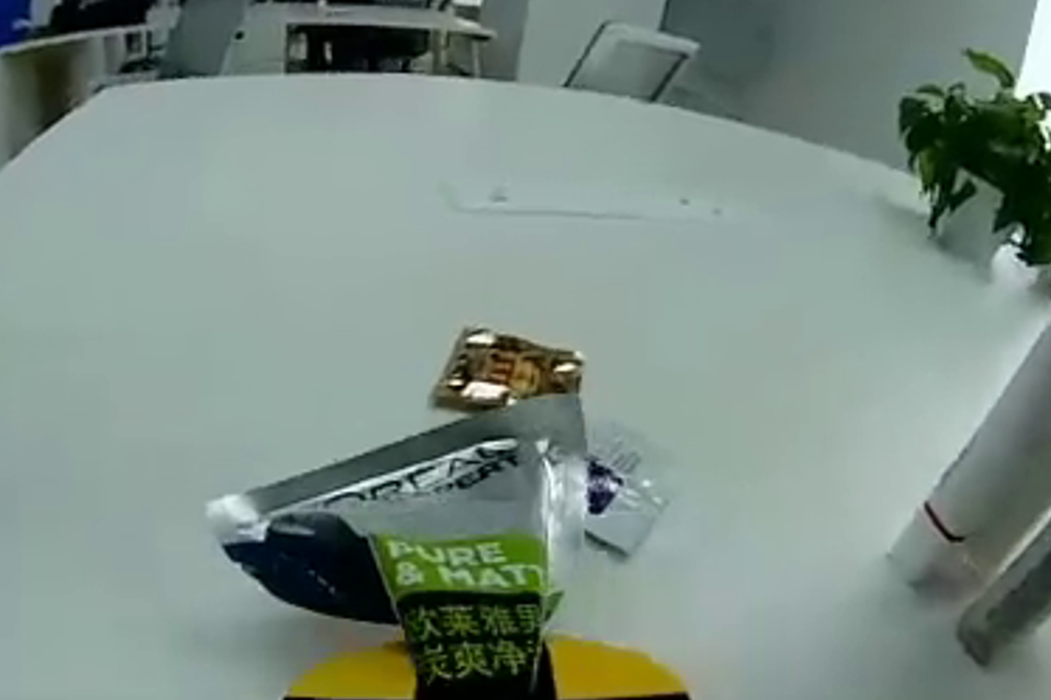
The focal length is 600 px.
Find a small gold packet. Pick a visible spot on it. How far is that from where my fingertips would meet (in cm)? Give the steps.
Where the fingertips would meet: pixel (475, 599), depth ≈ 12.4 cm
Small gold packet: pixel (493, 369), depth ≈ 28.4 cm
Forward = object depth - fingertip depth = 28.4 - 12.4 = 16.0 cm
Right of the fingertips ≈ 0.5 cm
Down from the fingertips ≈ -5.1 cm
Distance = √(forward² + right² + down²) = √(16.0² + 0.5² + (-5.1)²) = 16.8 cm
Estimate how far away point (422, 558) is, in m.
0.110
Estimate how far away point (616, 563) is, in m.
0.204
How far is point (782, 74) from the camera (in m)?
2.515
